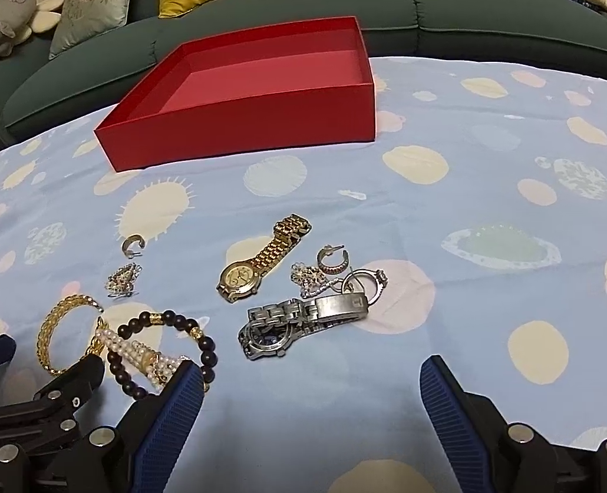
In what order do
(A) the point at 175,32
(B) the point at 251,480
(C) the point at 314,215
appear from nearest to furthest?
(B) the point at 251,480 < (C) the point at 314,215 < (A) the point at 175,32

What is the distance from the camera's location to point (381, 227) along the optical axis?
8.33 inches

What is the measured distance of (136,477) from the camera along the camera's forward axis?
60 millimetres

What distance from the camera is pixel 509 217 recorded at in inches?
7.95

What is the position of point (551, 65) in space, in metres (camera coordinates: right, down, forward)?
(0.693, -0.523, 0.750)

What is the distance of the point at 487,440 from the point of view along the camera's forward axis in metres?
0.070

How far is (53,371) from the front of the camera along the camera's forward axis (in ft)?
0.567

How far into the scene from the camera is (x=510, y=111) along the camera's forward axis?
0.287 metres

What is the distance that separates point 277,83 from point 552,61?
877mm

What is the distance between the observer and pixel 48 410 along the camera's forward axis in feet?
0.376

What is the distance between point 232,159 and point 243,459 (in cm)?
22.3

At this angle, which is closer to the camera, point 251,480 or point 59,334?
point 251,480

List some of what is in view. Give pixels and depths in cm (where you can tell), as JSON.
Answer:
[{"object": "silver watch", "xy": [303, 320], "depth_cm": 16.8}, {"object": "bangle", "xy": [65, 332]}, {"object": "gold watch", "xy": [265, 259], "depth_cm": 20.8}]

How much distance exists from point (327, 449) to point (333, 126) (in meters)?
0.219

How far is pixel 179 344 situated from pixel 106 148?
0.211m

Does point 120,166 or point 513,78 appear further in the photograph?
point 513,78

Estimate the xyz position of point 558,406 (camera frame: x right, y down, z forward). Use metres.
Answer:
(0.117, 0.072, 0.123)

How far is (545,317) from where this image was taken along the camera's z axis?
154mm
